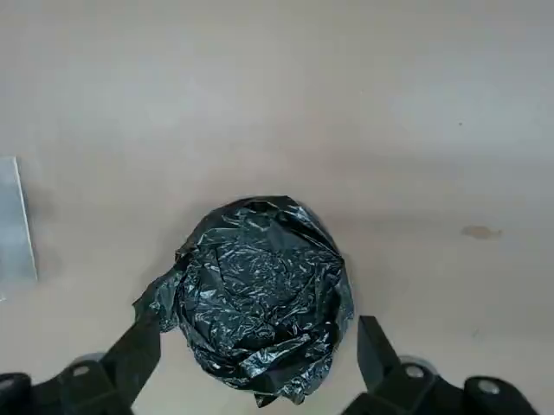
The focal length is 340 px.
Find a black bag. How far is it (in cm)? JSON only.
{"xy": [254, 291], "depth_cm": 61.5}
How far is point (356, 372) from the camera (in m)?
0.66
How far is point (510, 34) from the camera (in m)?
0.51
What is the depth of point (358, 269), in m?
0.61
